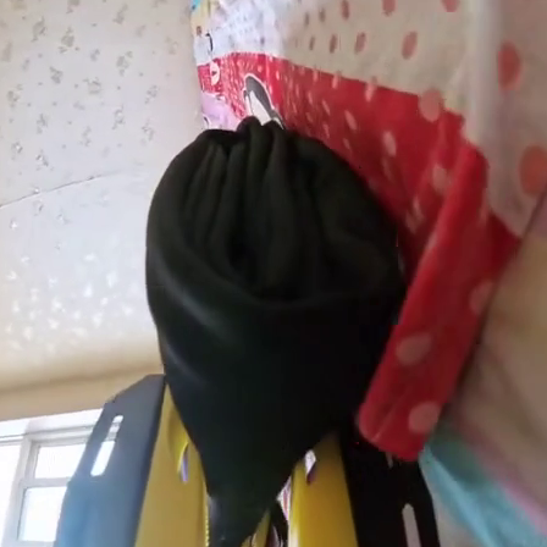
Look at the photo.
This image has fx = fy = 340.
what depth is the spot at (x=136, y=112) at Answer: Roughly 159.8 cm.
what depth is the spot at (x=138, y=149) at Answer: Roughly 170.2 cm.
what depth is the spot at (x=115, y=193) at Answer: Roughly 179.5 cm.
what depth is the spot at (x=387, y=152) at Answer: Roughly 10.8 cm.
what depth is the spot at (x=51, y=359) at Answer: Roughly 227.2 cm.
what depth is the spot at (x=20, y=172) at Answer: Roughly 157.1 cm.
